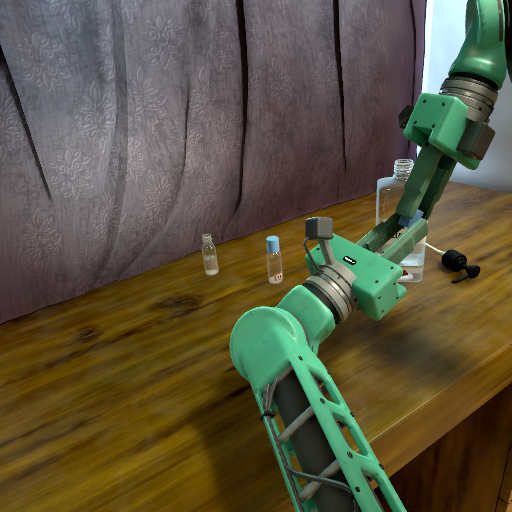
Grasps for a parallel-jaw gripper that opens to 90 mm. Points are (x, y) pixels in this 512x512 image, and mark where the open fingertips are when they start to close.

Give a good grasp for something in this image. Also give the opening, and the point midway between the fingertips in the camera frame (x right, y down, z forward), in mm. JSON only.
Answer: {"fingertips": [[199, 270], [223, 267]], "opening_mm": 50, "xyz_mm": [-90, 26, 878]}

